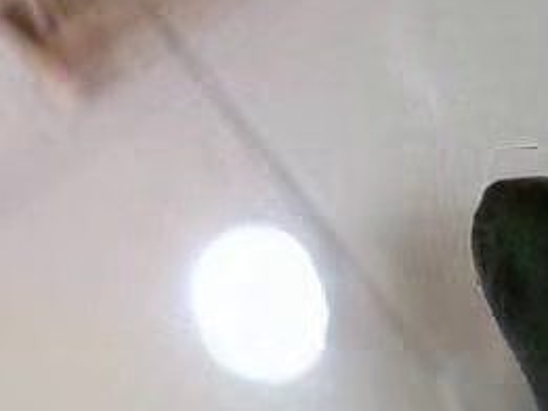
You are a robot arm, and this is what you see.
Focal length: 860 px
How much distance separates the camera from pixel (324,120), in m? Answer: Pixel (324,120) sits 0.753 m from the camera.
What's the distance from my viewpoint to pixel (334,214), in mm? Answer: Pixel (334,214) has a depth from the camera of 741 mm.
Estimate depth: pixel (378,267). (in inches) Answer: From the viewpoint of this photo, pixel (378,267) is 28.9 in away.
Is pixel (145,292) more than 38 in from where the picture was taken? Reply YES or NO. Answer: NO
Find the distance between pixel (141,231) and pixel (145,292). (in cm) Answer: The distance from pixel (141,231) to pixel (145,292) is 5.3 cm.
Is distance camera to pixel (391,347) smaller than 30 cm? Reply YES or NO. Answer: NO
